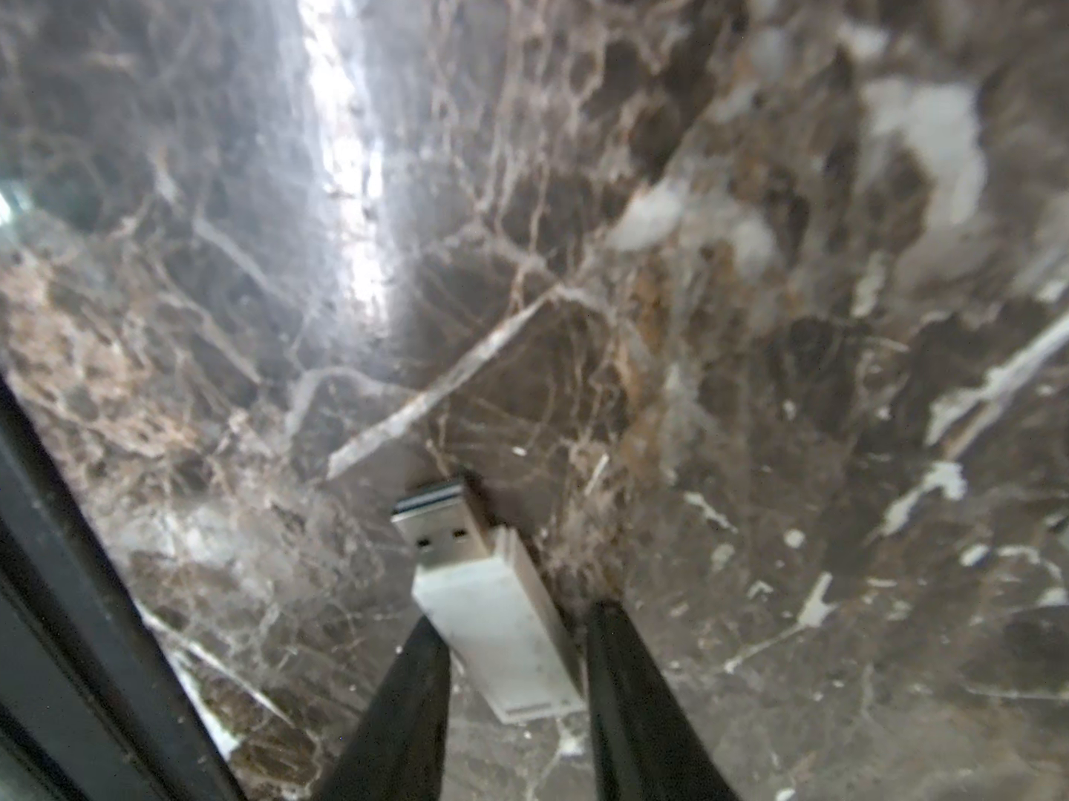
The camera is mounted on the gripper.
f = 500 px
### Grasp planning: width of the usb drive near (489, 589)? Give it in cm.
2.0

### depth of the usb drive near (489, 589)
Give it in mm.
81

